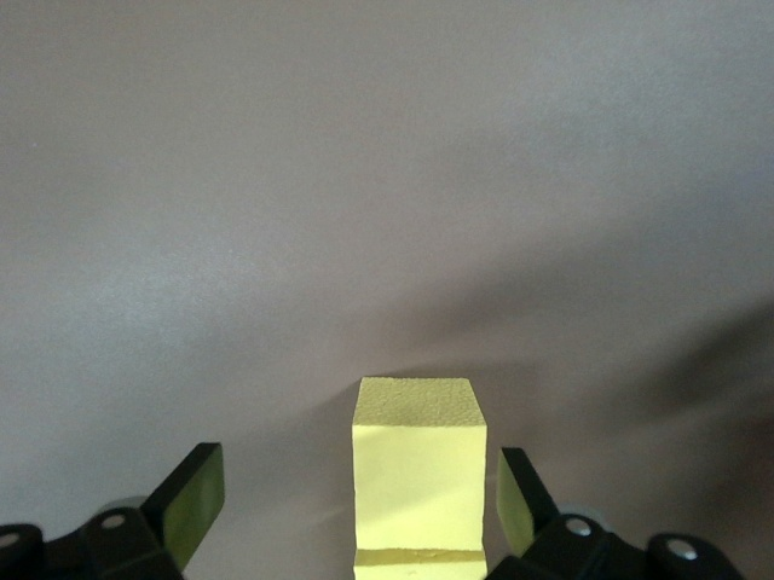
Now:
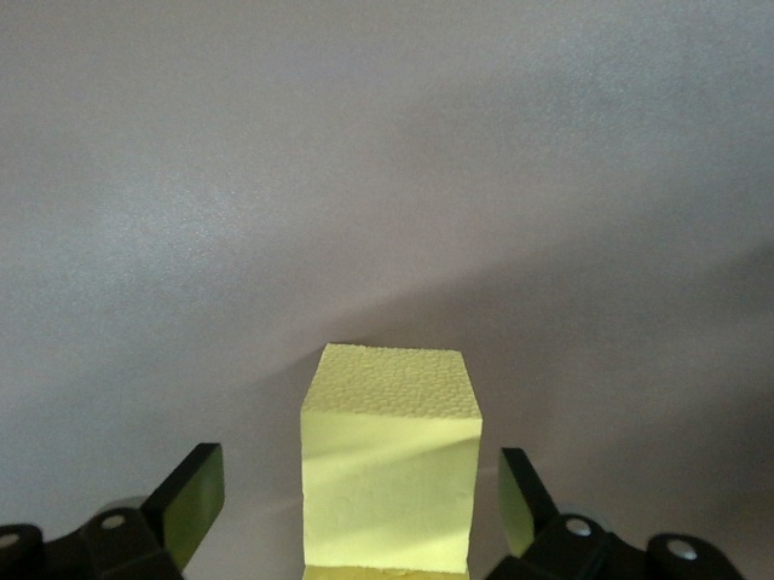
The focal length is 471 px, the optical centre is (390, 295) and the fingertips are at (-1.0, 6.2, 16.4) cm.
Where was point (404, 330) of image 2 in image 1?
[423, 366]
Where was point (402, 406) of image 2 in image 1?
[426, 419]
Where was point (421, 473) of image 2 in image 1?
[442, 470]
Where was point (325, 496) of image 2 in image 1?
[372, 492]
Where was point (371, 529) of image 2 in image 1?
[407, 518]
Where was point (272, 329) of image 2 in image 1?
[317, 367]
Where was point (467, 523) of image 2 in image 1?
[480, 511]
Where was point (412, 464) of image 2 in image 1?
[436, 464]
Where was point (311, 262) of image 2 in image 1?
[346, 313]
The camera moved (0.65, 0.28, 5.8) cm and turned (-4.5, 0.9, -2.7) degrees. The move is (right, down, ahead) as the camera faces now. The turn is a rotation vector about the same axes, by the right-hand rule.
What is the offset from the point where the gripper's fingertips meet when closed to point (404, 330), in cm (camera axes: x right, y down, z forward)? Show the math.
Match in image 1: (423, 366)
Lens distortion: small
Corrected for the turn = (423, 366) rotated by (4.5, -0.9, 2.7) degrees = (413, 330)
Parallax in x = 413 - 404 = 9 px, too small to triangulate
Estimated depth ~ 20.8 cm
Right of the camera = (x - centre x) * depth / focal length = (404 - 390) * 20.8 / 471 = 0.6 cm
Down from the camera = (y - centre y) * depth / focal length = (330 - 295) * 20.8 / 471 = 1.5 cm
From the fingertips = (right, down, depth) - fingertips = (0.6, 1.5, 20.8) - (-1.0, 6.2, 16.4) = (1.6, -4.7, 4.4) cm
Between the fingers? no
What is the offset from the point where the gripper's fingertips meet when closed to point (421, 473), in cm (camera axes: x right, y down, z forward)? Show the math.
Match in image 1: (442, 470)
Lens distortion: small
Corrected for the turn = (442, 470) rotated by (4.5, -0.9, 2.7) degrees = (426, 431)
Parallax in y = 431 - 473 = -42 px
Pixels from centre = 431 - 295 = 136 px
Depth = (focal length * move down - pixels from centre * move ahead) / parallax = (471 * 0.28 - 136 * 5.8) / (-42) = (131.88 - 788.8) / (-42) = -656.92 / (-42) = 15.6 cm
Right of the camera = (x - centre x) * depth / focal length = (421 - 390) * 15.6 / 471 = 1.0 cm
Down from the camera = (y - centre y) * depth / focal length = (473 - 295) * 15.6 / 471 = 5.9 cm
From the fingertips = (right, down, depth) - fingertips = (1.0, 5.9, 15.6) - (-1.0, 6.2, 16.4) = (2.0, -0.3, -0.8) cm
Between the fingers? maybe
